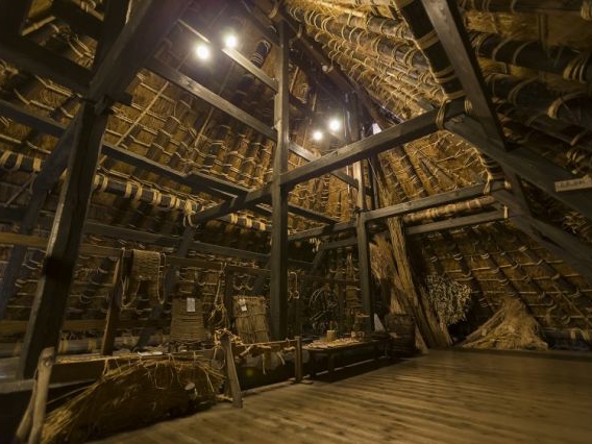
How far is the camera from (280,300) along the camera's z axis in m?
3.77

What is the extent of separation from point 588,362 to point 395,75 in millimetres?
5419

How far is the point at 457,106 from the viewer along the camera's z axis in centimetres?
255

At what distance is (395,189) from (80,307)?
7.19 meters

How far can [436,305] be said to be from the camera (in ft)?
23.6

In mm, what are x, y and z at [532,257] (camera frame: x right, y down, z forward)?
(4978, 758, 6026)

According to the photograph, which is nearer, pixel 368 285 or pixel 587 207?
pixel 587 207

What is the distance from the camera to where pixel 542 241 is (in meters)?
4.26

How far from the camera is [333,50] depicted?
17.5 ft

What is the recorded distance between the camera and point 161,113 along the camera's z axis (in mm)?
5554

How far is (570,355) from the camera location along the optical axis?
5211mm

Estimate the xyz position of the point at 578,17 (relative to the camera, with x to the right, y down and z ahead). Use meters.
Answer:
(1.48, -1.07, 1.49)

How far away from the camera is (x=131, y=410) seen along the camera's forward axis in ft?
7.33

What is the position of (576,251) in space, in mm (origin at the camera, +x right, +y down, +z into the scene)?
(3583, 379, 3629)

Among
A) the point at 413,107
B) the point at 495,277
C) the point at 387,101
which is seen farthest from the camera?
the point at 495,277

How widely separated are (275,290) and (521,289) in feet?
20.1

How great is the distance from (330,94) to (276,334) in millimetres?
5796

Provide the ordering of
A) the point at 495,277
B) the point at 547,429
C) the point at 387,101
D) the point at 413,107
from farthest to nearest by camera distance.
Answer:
1. the point at 495,277
2. the point at 387,101
3. the point at 413,107
4. the point at 547,429

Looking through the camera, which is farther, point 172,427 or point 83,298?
point 83,298

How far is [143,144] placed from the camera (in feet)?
18.1

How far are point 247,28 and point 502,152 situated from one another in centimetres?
539

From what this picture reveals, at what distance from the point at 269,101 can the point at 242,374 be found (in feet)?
19.3

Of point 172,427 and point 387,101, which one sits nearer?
point 172,427
